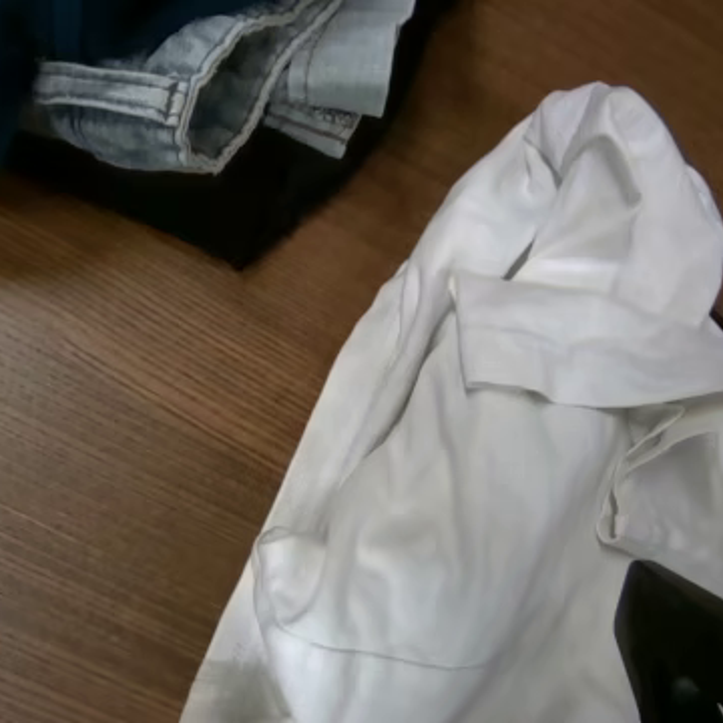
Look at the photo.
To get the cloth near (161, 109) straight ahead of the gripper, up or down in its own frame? up
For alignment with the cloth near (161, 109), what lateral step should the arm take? 3.9 centimetres left
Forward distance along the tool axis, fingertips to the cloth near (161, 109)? 11.7 centimetres
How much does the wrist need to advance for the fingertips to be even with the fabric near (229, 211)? 16.5 centimetres
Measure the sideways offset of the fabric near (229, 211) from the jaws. 2.8 centimetres left
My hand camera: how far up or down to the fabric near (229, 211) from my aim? 1.8 centimetres up
